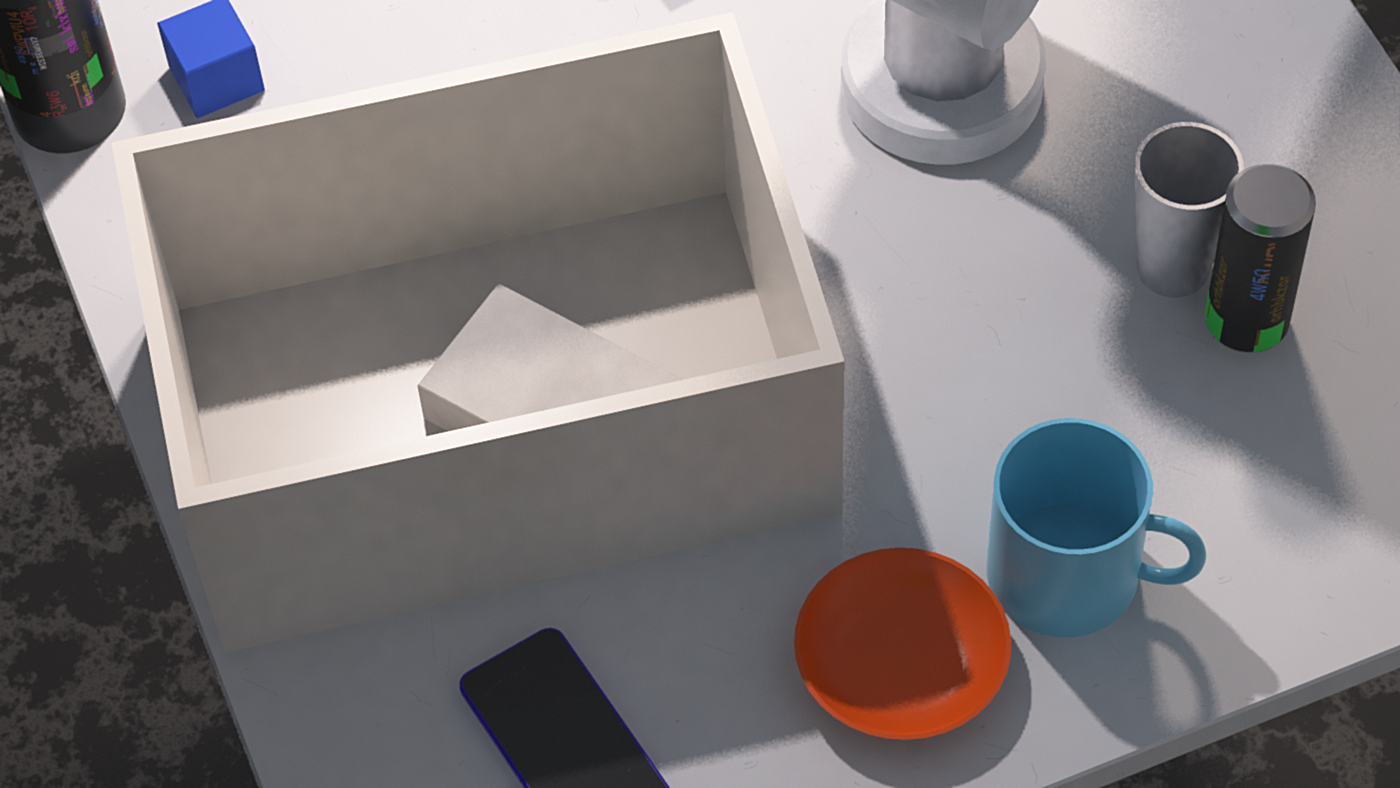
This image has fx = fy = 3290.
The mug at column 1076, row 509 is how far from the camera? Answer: 1.99 m.
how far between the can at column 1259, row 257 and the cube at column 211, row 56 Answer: 0.69 m.
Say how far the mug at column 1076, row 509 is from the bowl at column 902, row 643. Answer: 0.14 m.
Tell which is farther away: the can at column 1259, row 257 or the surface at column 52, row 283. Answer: The surface at column 52, row 283.
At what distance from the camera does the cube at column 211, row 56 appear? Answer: 2.14 m.
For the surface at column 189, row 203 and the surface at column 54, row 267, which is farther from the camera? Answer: The surface at column 54, row 267.
